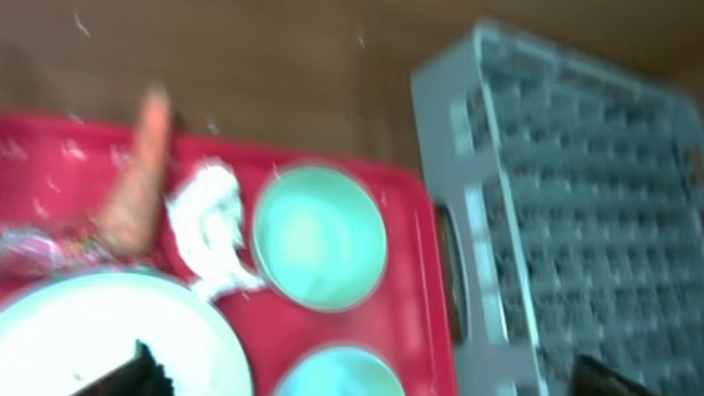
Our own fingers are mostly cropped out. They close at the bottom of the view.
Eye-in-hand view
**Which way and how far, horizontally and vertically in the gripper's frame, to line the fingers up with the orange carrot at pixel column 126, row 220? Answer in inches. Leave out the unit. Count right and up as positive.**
[-6.5, -3.0]

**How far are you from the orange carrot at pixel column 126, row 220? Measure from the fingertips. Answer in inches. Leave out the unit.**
11.1

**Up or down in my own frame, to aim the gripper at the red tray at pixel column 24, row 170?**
down

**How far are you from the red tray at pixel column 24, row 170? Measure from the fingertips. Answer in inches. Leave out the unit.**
13.4

